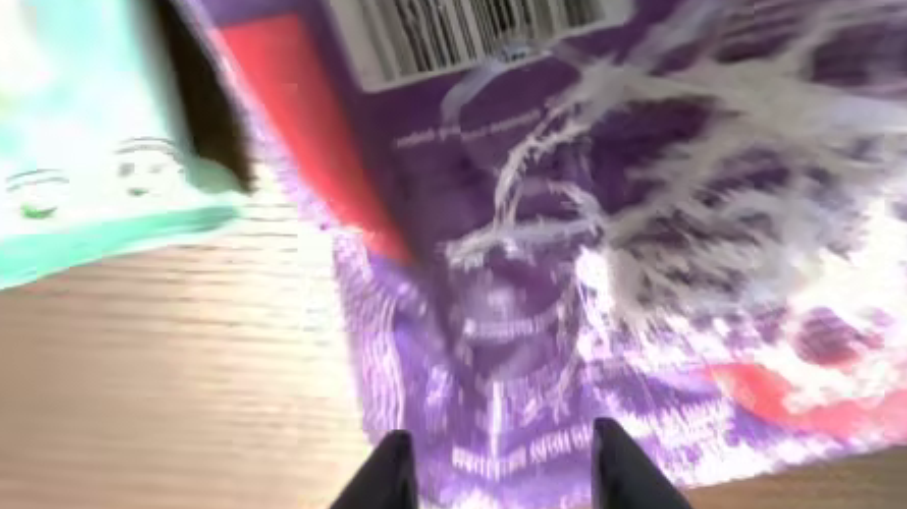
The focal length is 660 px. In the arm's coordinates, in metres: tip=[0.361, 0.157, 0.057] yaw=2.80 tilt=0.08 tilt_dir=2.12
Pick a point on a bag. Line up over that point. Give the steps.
Bag: pixel (25, 172)
Spot straight below the gripper: (469, 251)
Gap right in the picture ≈ -0.068 m
Gap up in the picture ≈ 0.037 m
Picture right, in the arm's axes = (cos(yaw), sin(yaw)) = (cos(2.80), sin(2.80)) = (-0.942, 0.335)
Picture up, in the arm's axes = (-sin(yaw), cos(yaw)) = (-0.335, -0.942)
Move = gap right * picture right + gap up * picture up = -0.068 * (-0.942, 0.335) + 0.037 * (-0.335, -0.942) = (0.052, -0.058) m
New position = tip + move = (0.361, 0.157) + (0.052, -0.058) = (0.413, 0.099) m
Distance to move = sqrt(0.052^2 + (-0.058)^2) = 0.078 m
Lined up already (within 0.02 m)? 0.078 >= 0.02, so no
